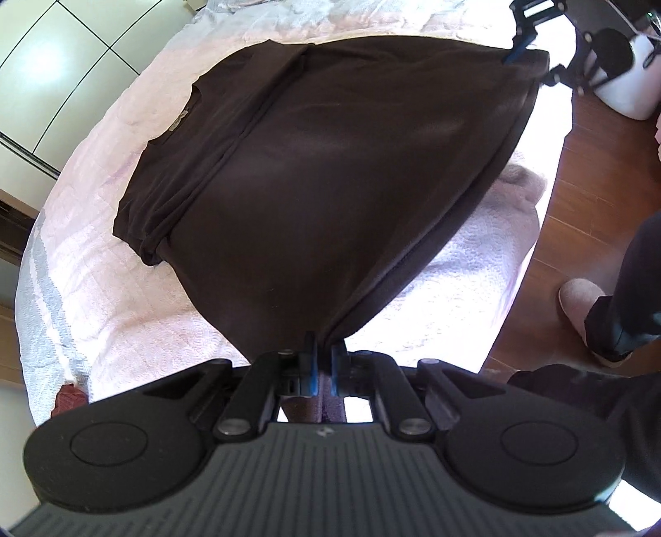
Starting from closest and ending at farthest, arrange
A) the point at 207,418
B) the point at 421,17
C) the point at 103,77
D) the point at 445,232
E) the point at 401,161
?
the point at 207,418
the point at 445,232
the point at 401,161
the point at 421,17
the point at 103,77

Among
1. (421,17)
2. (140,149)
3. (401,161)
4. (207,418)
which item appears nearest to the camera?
(207,418)

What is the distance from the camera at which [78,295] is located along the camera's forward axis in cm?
49.8

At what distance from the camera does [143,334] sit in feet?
1.156

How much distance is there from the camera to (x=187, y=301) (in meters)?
0.337

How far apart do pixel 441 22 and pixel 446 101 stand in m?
0.221

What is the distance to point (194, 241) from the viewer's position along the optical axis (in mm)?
365

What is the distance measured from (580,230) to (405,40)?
618mm

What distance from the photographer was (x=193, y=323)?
0.320 m

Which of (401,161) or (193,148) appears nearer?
(401,161)

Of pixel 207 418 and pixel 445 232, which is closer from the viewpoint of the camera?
pixel 207 418

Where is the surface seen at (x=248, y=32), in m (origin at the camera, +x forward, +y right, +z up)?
(0.610, -0.217, 0.642)

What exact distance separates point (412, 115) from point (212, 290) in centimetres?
29.7

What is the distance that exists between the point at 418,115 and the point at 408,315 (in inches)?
8.63

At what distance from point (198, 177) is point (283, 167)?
0.149 metres

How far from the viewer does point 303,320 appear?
0.841 ft

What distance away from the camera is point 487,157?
0.229m

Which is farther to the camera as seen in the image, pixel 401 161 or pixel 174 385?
pixel 401 161

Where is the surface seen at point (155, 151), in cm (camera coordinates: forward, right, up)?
(50.6, -34.5, 24.1)

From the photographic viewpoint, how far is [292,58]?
40.8cm

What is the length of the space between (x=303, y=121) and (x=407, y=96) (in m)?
0.137

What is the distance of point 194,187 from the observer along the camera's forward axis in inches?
15.75

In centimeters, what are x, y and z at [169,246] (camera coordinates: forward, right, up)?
(38.5, -22.2, 3.7)
